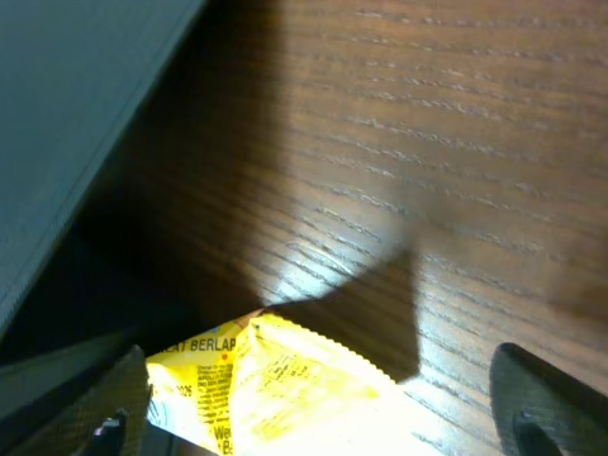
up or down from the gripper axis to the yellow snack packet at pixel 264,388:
down
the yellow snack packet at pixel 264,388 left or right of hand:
left
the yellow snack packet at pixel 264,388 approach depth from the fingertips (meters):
0.022
